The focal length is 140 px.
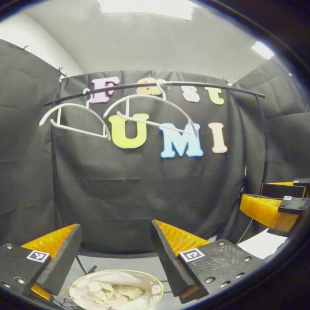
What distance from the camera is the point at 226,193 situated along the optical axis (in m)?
0.961

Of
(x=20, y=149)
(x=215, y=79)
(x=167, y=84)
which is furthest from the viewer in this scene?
(x=215, y=79)

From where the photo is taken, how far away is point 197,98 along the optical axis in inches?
44.03

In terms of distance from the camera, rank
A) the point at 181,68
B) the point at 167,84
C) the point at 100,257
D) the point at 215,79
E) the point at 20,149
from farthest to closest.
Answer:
the point at 181,68, the point at 215,79, the point at 100,257, the point at 20,149, the point at 167,84

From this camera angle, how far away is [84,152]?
2.966 feet

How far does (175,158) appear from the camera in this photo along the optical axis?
99.9 cm

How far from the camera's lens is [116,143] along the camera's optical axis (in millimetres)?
985

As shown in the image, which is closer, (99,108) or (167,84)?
(167,84)

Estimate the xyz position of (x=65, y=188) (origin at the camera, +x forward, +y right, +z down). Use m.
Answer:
(0.809, -0.638, 0.284)

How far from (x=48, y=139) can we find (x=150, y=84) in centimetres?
91.0

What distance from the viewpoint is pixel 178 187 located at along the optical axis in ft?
3.143

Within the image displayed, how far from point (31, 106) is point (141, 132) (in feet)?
2.934

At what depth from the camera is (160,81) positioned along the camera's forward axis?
0.422m

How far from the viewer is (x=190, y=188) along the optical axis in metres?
0.961

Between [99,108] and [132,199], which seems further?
[99,108]

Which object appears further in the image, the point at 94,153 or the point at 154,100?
the point at 154,100

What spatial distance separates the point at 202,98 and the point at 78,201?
1415 millimetres

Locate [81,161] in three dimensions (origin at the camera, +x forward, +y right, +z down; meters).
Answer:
(0.883, -0.523, 0.052)

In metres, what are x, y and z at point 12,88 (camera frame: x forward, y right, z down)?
(0.424, -0.894, -0.544)

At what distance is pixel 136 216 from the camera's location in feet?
2.948

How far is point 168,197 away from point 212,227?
519mm

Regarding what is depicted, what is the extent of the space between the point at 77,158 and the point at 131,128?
19.13 inches

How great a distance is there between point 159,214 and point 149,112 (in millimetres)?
897
